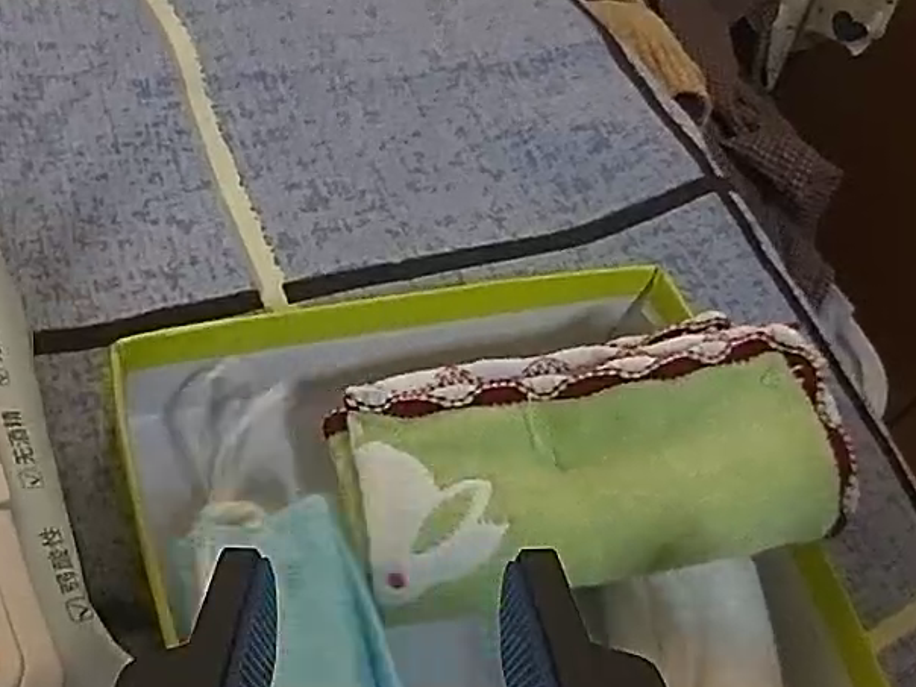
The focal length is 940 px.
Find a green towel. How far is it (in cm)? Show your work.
Location: (692, 443)
Opposite edges: (568, 350), (619, 577)
Apparent span = √((619 - 568)² + (577 - 350)²) = 233 px
Real span ≈ 5.1 cm
Depth = focal length × real span / apparent span = 940 × 5.1 / 233 = 20.6 cm
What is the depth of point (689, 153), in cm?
31.7
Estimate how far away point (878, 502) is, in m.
0.254
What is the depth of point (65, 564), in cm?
13.6
